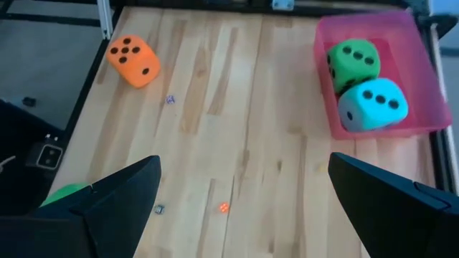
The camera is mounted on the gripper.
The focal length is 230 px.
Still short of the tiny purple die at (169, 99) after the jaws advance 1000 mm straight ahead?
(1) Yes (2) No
(2)
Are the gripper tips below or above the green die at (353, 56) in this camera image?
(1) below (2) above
(1)
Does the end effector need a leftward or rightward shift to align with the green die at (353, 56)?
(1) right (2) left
(1)
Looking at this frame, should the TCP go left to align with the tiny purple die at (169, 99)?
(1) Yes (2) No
(1)
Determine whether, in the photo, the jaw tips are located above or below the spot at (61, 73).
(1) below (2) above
(1)
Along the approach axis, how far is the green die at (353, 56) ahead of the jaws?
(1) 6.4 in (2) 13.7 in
(2)
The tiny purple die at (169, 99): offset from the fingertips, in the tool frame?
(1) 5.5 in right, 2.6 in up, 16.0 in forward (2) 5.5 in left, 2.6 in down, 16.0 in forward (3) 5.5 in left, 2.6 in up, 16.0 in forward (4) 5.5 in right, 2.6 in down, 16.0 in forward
(2)
